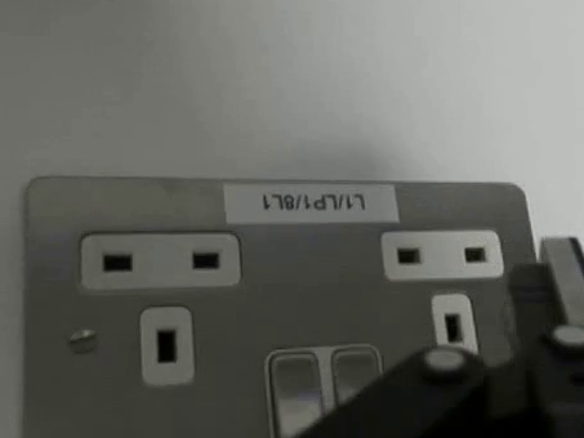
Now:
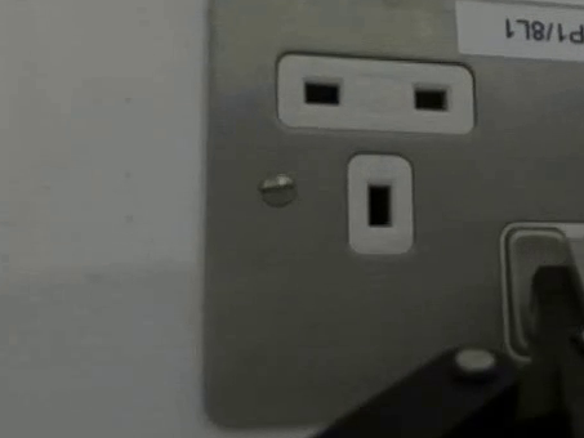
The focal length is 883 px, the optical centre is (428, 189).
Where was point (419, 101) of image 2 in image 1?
[196, 262]
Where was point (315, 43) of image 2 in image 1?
[111, 224]
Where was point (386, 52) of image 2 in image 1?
[168, 227]
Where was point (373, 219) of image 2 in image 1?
[161, 357]
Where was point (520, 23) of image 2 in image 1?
[274, 197]
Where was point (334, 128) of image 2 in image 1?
[128, 288]
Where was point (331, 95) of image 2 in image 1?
[125, 264]
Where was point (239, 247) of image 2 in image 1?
[51, 389]
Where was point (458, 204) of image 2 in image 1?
[229, 339]
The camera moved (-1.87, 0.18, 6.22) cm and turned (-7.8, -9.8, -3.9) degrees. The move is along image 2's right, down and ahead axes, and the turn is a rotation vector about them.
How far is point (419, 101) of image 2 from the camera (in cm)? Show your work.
In image 1: (196, 262)
Lens distortion: small
Without the rotation = (196, 262) rotated by (7.8, 9.8, 3.9) degrees = (352, 131)
Disparity in x = 352 - 419 = -67 px
Pixels from centre = 352 - 428 = -76 px
Depth = (focal length * move right - pixels from centre * move ahead) / disparity = (883 * (-1.87) - (-76) * 6.22) / (-67) = (-1651.21 - (-472.72)) / (-67) = -1178.49 / (-67) = 17.6 cm
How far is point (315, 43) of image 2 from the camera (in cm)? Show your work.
In image 1: (111, 224)
Lens distortion: small
Without the rotation = (111, 224) rotated by (7.8, 9.8, 3.9) degrees = (274, 89)
Disparity in y = 89 - 43 = 46 px
Pixels from centre = 89 - 189 = -100 px
Depth = (focal length * move down - pixels from centre * move ahead) / disparity = (883 * 0.18 - (-100) * 6.22) / 46 = (158.94 - (-622)) / 46 = 780.94 / 46 = 17.0 cm
